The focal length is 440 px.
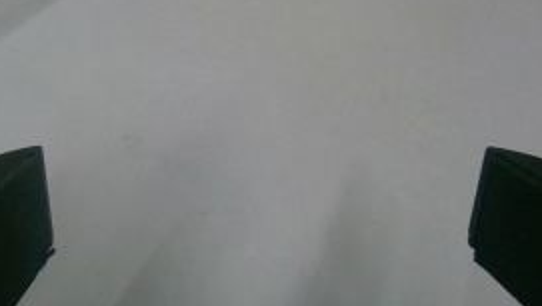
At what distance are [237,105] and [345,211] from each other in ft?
0.186

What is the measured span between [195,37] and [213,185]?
7.7 cm

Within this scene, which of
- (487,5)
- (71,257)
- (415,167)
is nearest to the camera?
(71,257)

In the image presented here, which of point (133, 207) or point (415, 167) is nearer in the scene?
point (133, 207)

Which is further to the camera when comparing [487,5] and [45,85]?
[487,5]

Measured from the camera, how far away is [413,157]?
0.169 meters

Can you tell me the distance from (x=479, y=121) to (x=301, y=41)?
0.082 metres

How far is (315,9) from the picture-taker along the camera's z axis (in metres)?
0.217

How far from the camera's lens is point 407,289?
5.39 inches

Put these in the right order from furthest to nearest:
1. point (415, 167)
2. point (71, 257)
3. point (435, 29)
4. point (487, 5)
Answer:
point (487, 5)
point (435, 29)
point (415, 167)
point (71, 257)

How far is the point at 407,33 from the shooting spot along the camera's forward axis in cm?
21.7

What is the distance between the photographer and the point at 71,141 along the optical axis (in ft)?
0.475

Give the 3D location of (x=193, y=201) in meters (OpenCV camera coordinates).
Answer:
(-0.026, 0.016, 0.140)

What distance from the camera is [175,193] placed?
0.141 meters

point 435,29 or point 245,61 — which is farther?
point 435,29

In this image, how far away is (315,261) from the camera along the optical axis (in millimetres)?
137

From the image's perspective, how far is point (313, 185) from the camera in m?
0.153

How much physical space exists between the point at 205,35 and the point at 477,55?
0.129 metres

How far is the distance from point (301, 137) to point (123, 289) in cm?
8.2

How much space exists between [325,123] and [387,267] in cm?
5.8

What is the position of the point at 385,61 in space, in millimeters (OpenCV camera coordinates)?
(51, -42, 202)

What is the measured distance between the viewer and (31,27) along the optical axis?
174 mm

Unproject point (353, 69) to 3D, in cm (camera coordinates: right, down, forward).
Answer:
(3.5, -3.7, 19.4)
